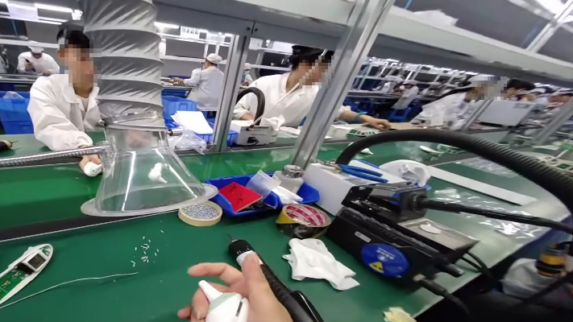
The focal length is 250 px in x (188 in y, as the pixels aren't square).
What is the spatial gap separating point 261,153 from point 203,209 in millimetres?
648

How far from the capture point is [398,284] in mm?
455

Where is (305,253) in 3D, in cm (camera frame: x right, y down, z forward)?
(3.0, 19.3, 42.1)

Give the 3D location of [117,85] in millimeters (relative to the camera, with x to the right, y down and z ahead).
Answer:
(-171, -111, 237)

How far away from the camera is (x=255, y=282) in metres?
0.204

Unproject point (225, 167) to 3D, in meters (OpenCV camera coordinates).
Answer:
(-0.242, 0.028, 1.059)

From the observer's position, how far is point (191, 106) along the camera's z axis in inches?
127.83

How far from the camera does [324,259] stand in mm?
424

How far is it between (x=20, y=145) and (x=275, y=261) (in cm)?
94.7

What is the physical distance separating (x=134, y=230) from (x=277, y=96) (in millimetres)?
1311

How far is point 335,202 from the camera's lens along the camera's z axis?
621mm

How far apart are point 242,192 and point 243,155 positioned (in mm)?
534

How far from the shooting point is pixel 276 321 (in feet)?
0.617

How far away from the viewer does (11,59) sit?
2.464 meters

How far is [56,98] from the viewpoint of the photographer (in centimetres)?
71.9

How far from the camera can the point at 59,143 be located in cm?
57.5

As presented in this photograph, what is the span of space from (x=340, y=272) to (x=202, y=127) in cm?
78.9
